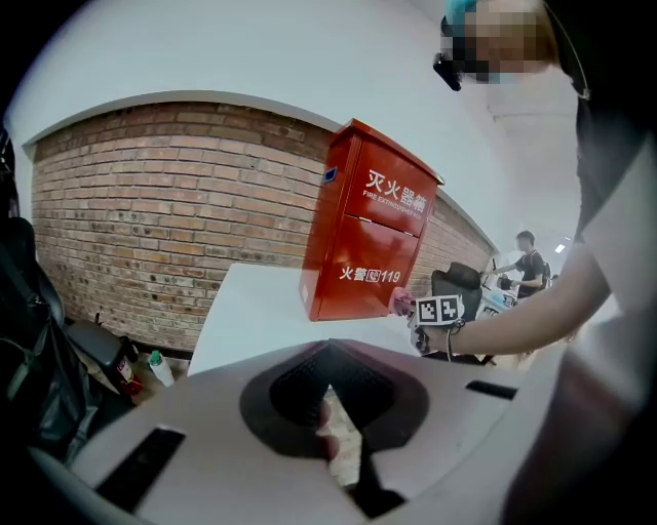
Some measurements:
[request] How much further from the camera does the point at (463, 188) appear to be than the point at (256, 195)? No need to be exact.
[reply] ~28 centimetres
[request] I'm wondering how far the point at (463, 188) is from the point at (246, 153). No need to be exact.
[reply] ~145 centimetres
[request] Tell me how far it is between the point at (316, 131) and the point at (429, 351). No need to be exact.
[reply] ~94 centimetres
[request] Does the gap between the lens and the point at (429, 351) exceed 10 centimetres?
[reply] yes
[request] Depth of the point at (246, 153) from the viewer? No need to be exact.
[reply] ~53 centimetres
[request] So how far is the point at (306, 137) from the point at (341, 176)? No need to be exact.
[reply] ~47 centimetres
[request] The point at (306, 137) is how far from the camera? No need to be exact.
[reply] ~59 centimetres
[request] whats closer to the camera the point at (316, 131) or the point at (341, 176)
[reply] the point at (341, 176)
